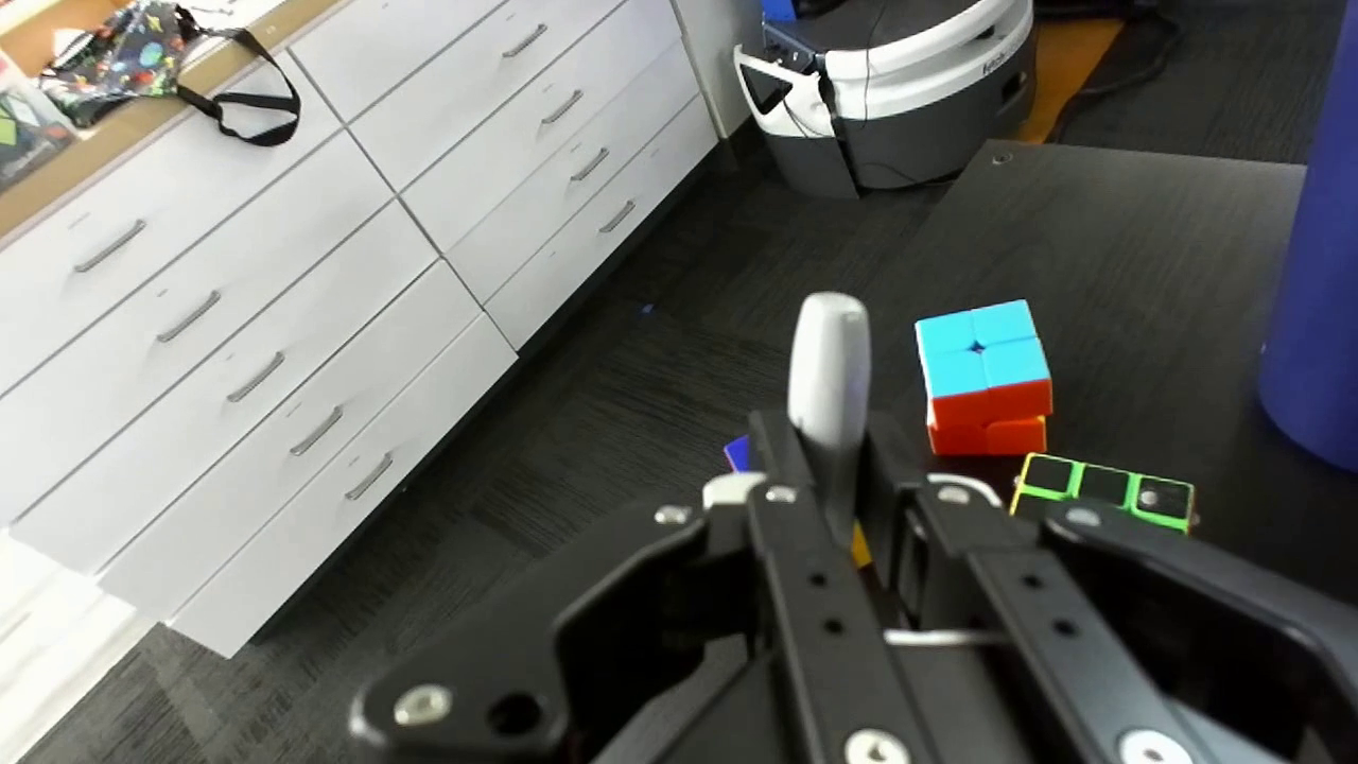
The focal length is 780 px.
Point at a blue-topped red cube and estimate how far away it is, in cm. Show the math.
Pixel: (986, 378)
Opposite edges: (977, 307), (995, 454)
Span in the image = sqrt((995 - 977)^2 + (454 - 307)^2) = 148 px
Actual span ≈ 7.3 cm
Depth = focal length * actual span / span in the image = 780 * 7.3 / 148 = 38.5 cm
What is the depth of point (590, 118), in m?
1.836
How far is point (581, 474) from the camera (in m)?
1.712
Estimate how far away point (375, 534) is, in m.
1.833
